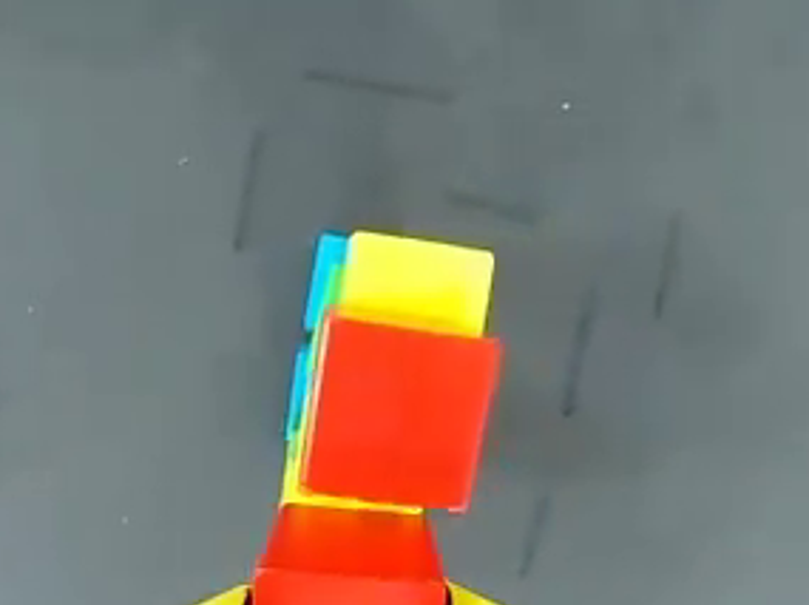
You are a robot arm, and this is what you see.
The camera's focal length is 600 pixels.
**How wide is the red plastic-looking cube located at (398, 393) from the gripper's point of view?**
Approx. 2.9 centimeters

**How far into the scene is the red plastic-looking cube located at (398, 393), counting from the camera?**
Approx. 9.9 centimeters

